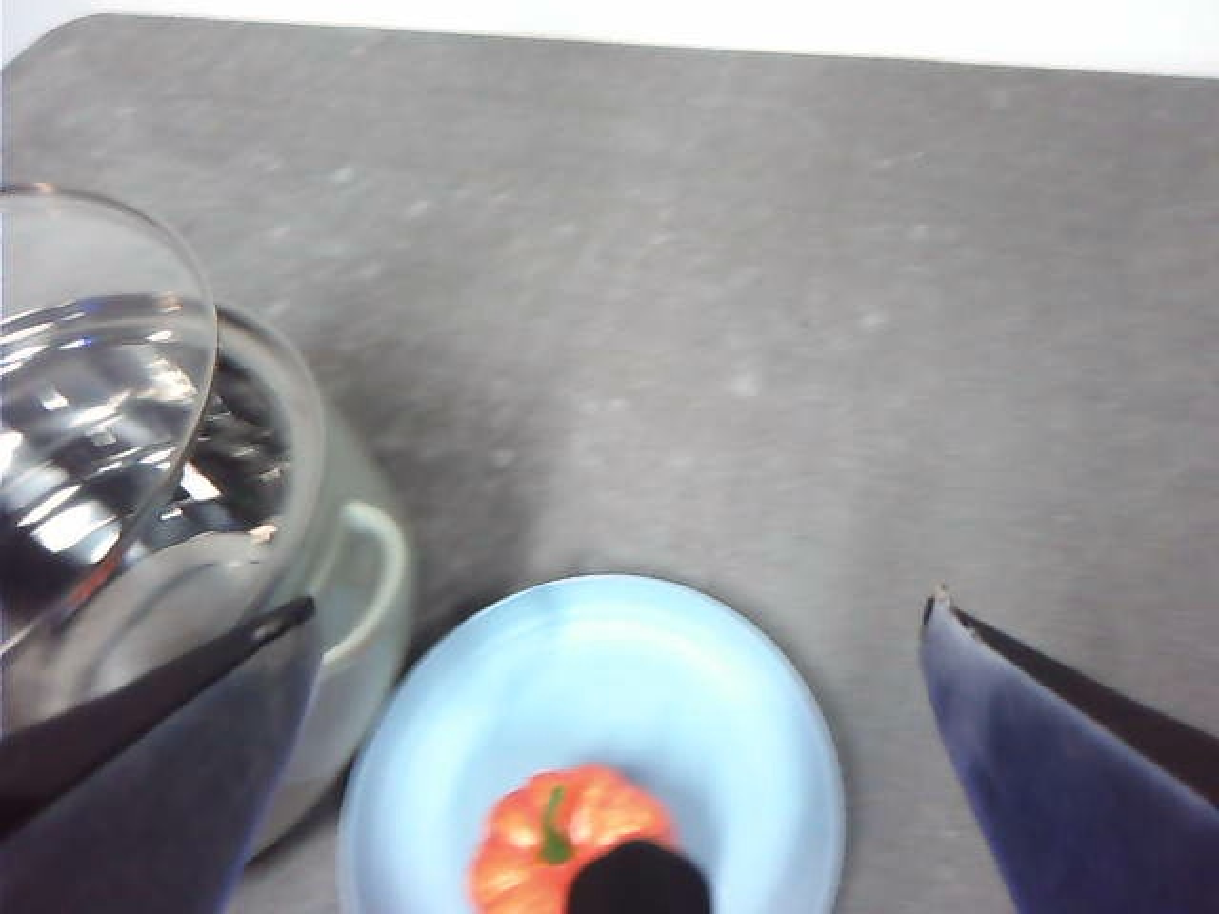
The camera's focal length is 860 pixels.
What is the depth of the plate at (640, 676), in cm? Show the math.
Actual size ≈ 19.5 cm
Edges: (370, 744), (831, 744)
Size in the image = 831 - 370 = 461 px
Distance from the camera = focal length · actual size / size in the image = 860 · 19.5 / 461 = 36.4 cm
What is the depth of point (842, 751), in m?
0.372
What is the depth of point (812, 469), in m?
0.455
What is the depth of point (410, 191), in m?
0.633
